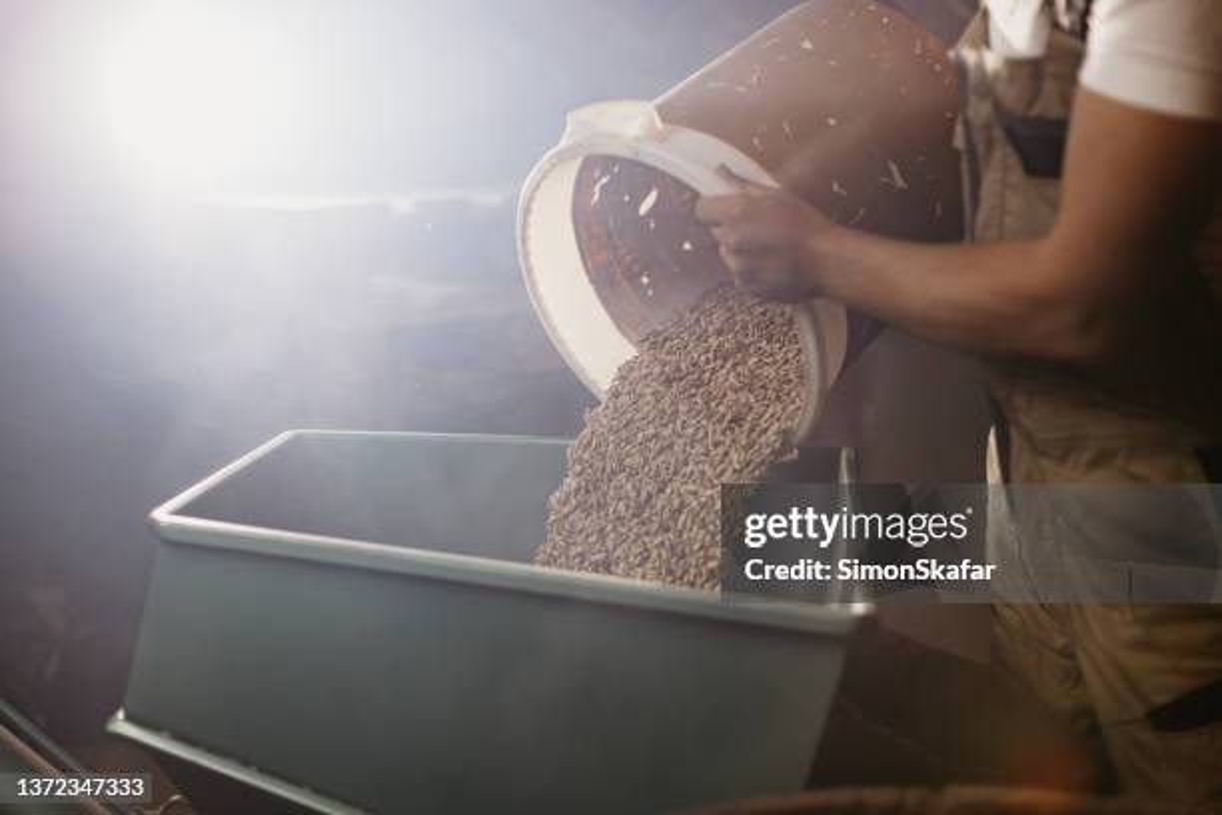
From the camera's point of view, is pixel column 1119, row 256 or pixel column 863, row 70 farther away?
pixel column 863, row 70

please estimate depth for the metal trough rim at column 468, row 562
126 cm

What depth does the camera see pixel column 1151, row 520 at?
124 cm

